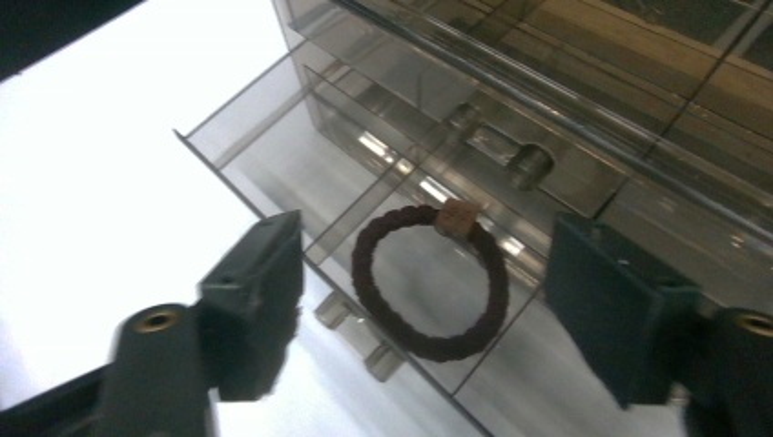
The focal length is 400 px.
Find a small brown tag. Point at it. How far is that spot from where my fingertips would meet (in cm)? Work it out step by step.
Where the fingertips would meet: at (416, 248), depth ≈ 11.2 cm
Small brown tag: at (458, 215), depth ≈ 15.5 cm
Forward = object depth − fingertip depth = 15.5 − 11.2 = 4.3 cm
Right of the fingertips ≈ 2.0 cm
Down from the fingertips ≈ -1.0 cm
Straight-line distance = √(forward² + right² + down²) = √(4.3² + 2.0² + (-1.0)²) = 4.8 cm
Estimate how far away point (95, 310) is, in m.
0.20
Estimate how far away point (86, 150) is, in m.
0.25
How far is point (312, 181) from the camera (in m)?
0.22
